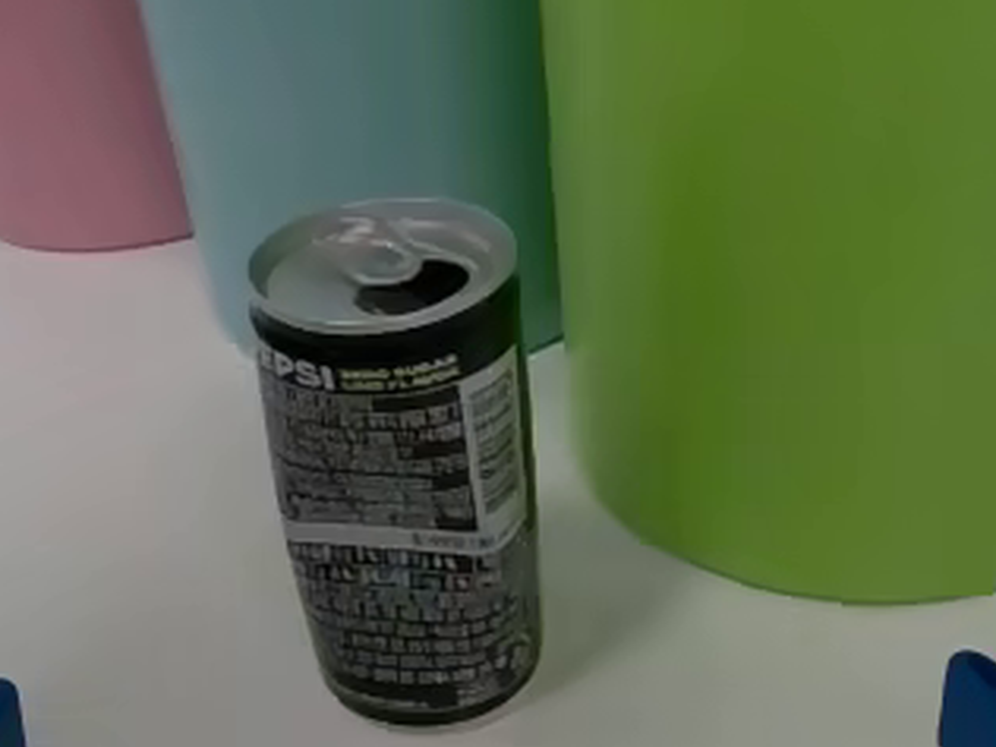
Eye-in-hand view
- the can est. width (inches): 2.0
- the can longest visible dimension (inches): 4.4
